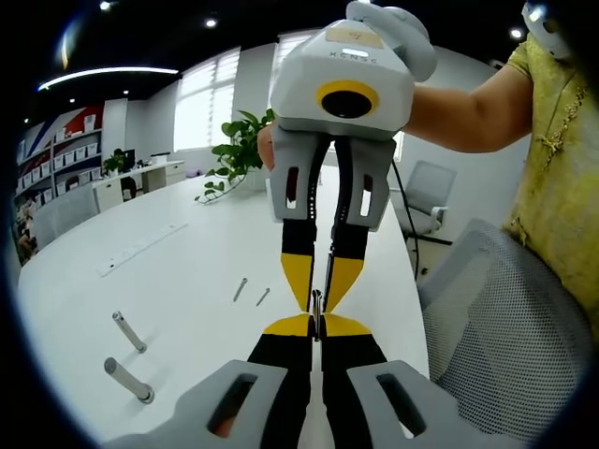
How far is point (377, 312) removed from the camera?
10.09 inches

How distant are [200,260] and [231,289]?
4.41 inches

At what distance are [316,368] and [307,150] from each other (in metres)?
0.208

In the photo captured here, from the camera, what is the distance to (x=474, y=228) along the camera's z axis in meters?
0.232

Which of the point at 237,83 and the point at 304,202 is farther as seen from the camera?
the point at 237,83

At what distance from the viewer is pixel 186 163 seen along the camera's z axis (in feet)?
10.057

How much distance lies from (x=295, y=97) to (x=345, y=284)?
0.114m

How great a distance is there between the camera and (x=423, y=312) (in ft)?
0.896

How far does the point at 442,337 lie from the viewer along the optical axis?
209mm

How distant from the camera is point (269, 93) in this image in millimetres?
2189

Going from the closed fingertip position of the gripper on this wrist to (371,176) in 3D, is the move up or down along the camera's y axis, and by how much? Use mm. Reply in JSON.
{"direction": "up", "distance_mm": 91}

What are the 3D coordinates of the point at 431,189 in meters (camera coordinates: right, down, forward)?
(1.054, -0.345, 1.502)

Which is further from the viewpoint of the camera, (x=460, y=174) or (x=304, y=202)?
(x=460, y=174)

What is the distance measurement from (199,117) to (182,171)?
1.063 metres

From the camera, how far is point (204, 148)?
9.325ft

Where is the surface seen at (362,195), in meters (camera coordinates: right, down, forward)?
(0.031, -0.020, 0.121)

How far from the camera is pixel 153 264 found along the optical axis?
30.0 cm

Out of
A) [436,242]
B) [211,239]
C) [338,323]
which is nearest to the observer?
[338,323]

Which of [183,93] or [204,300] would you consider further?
[183,93]

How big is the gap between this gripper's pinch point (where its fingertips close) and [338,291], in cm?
2.5

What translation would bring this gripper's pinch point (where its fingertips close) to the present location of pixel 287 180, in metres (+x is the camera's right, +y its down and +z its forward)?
(-0.019, -0.089, 0.007)

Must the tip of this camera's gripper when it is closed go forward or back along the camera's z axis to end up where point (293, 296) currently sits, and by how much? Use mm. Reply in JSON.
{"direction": "forward", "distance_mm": 165}

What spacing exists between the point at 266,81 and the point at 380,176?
9.562 ft

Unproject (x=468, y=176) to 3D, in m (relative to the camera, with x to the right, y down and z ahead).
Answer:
(1.874, -0.628, 1.780)

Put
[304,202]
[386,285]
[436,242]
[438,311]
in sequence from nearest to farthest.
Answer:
[304,202], [438,311], [386,285], [436,242]

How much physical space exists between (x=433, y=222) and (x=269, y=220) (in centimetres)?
138.8

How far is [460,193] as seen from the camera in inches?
74.55
